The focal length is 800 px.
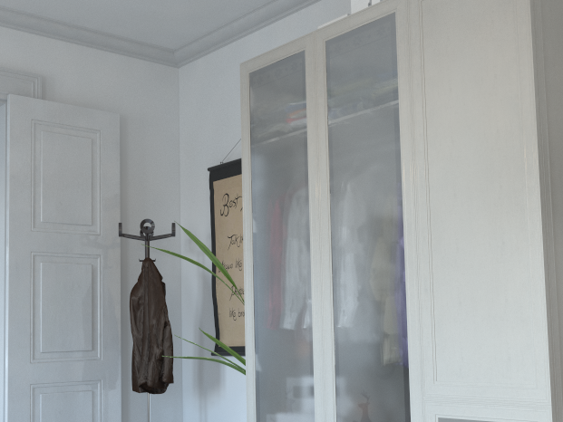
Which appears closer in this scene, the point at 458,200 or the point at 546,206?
the point at 546,206

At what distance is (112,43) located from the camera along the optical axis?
16.3 feet

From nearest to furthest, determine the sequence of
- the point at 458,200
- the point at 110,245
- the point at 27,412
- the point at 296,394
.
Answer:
1. the point at 458,200
2. the point at 27,412
3. the point at 110,245
4. the point at 296,394

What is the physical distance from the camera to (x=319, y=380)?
299cm

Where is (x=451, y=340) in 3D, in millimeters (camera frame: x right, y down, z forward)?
(545, 415, 2548)

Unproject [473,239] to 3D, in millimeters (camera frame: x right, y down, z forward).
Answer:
(606, 90, 2516)

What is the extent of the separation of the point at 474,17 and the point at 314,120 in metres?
0.78

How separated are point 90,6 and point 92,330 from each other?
1800 mm

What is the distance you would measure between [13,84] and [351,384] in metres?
2.71

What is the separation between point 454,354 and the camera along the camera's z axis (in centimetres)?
253

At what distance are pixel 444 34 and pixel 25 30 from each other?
2.84 m

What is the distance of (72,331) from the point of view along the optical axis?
4513 millimetres

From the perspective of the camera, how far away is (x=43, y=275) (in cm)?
445

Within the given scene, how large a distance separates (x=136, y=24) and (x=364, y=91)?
1.66m

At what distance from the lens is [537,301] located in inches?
91.3

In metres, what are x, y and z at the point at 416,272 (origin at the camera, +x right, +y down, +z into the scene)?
(0.45, 0.21, 2.68)

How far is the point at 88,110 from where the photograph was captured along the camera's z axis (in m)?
4.77

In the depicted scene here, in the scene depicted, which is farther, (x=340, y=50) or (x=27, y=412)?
(x=340, y=50)

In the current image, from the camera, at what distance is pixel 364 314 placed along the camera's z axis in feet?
16.8

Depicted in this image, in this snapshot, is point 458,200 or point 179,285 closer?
point 458,200

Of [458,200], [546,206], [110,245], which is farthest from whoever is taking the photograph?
[110,245]

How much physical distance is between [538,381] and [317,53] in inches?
60.2

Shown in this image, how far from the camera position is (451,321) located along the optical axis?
8.38 ft
